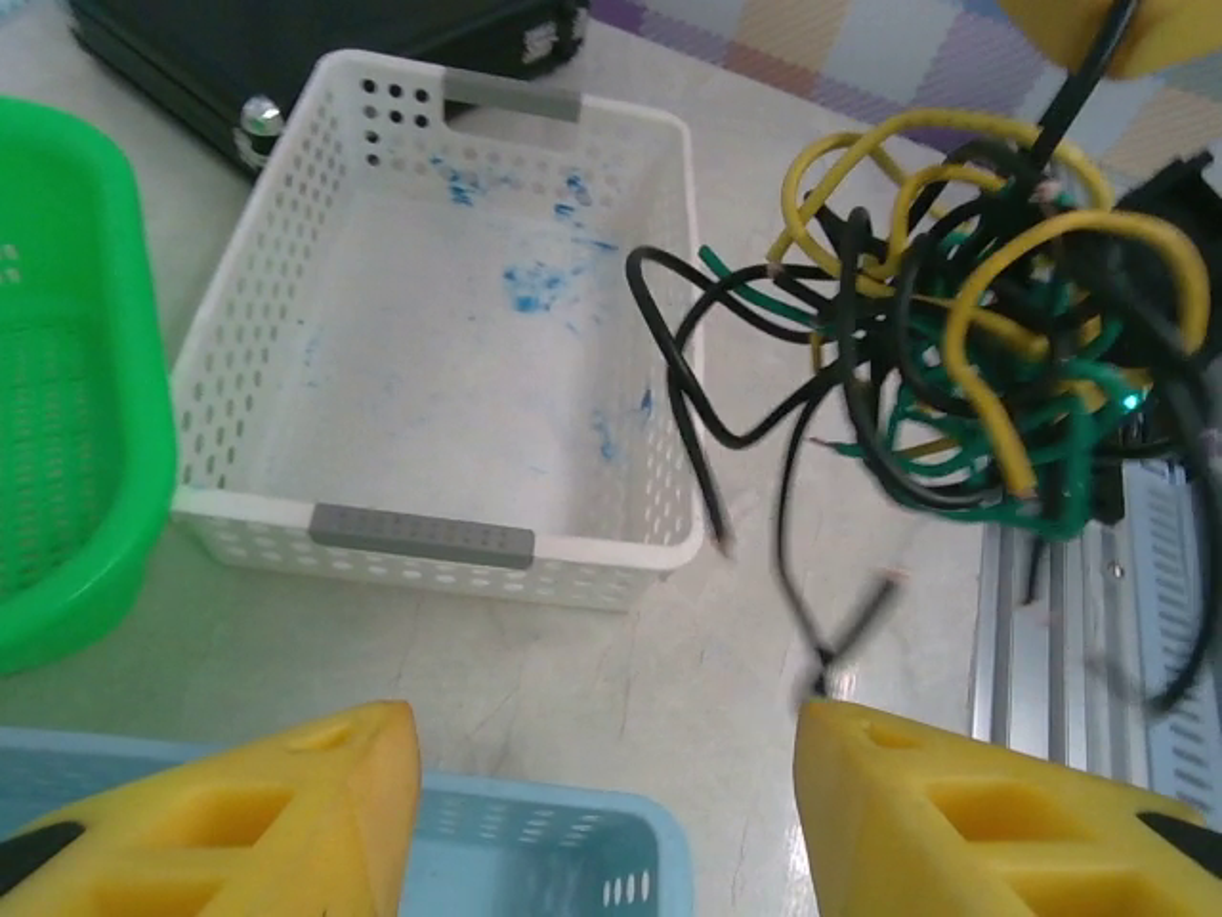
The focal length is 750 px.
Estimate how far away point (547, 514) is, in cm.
37.4
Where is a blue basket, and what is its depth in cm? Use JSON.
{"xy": [503, 849], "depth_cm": 28.9}
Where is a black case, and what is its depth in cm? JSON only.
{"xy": [226, 65], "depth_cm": 42.1}
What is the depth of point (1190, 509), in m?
0.459
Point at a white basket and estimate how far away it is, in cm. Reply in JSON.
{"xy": [422, 377], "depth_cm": 40.6}
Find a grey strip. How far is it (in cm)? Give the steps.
Position in the image: (337, 526)
Opposite edges: (312, 523), (533, 551)
Span in the image = √((533 - 312)² + (551 - 523)²) = 223 px
Real span ≈ 7.9 cm
Distance = focal length · real span / span in the image = 750 · 7.9 / 223 = 26.6 cm
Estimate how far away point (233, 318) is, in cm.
32.6
